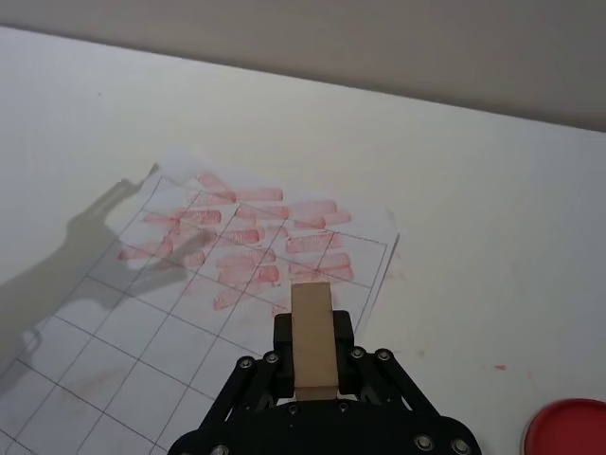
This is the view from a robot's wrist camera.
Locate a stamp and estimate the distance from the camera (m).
(312, 341), 0.151 metres
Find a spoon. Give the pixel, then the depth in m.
I don't see any spoon in this image.
